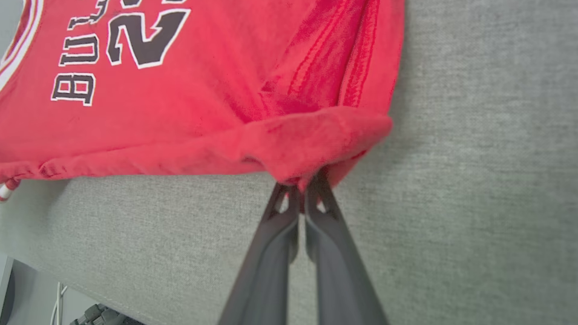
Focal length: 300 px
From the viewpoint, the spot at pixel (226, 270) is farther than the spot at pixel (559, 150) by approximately 6.2 centimetres.
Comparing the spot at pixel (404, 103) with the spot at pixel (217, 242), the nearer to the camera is the spot at pixel (404, 103).
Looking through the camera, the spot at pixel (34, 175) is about 22.2 centimetres away.
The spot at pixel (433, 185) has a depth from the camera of 11.9 centimetres.
